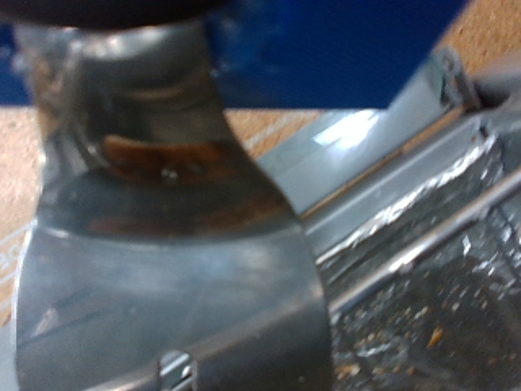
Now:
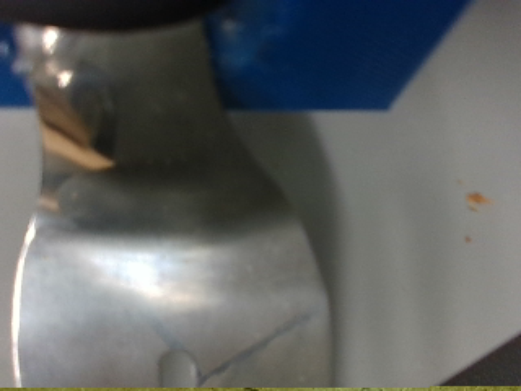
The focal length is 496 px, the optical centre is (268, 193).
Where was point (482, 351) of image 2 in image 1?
out of view
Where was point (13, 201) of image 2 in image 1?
out of view
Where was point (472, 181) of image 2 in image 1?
out of view
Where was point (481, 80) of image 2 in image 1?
out of view
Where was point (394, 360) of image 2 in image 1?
out of view
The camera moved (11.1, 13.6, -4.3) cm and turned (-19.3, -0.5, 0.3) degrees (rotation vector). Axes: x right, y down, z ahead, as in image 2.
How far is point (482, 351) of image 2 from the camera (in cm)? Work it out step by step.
Same point in image 1: out of view, so can't triangulate
Depth ≈ 12.2 cm
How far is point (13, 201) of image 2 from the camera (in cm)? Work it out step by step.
Same point in image 1: out of view, so can't triangulate
Depth ≈ 8.9 cm
